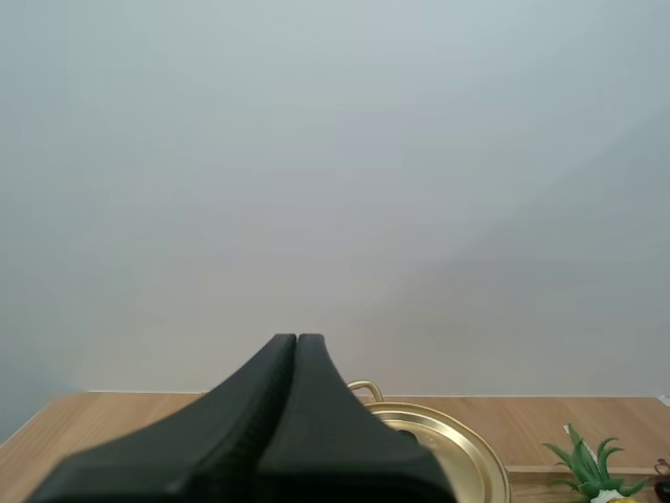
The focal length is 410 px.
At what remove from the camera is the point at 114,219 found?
1.581 ft

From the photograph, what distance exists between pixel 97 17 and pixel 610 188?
1.975 feet

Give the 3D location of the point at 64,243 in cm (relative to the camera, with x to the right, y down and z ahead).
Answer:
(-33.8, -0.8, 49.0)

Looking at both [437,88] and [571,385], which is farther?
[571,385]

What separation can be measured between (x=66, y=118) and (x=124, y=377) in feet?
1.096

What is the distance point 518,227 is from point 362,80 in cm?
25.5

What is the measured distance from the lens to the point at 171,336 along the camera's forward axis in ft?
1.739

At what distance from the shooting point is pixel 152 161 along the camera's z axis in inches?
18.22

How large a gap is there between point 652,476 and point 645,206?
11.72 inches

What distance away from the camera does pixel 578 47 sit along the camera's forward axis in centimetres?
43.7

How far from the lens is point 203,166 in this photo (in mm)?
466

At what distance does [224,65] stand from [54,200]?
0.257 m

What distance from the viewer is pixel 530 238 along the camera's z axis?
1.638ft

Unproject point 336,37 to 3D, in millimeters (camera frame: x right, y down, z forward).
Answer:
(-6, -226, 429)

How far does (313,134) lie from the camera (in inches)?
18.02

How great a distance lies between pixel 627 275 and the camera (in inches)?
20.34

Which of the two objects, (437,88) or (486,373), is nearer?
(437,88)

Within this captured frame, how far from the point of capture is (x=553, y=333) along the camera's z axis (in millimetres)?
539

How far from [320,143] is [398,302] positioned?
0.219 m

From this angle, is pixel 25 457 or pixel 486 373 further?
pixel 486 373

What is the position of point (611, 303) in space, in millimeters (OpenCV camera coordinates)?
(353, 69, 528)
